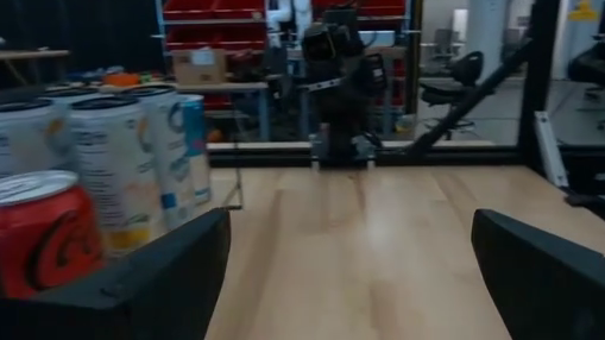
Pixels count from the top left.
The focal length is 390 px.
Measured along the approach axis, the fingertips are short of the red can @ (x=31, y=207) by 92 mm.
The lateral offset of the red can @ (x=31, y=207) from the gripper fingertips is 173 mm to the left.
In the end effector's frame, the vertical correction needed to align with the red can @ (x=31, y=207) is 39 mm down.
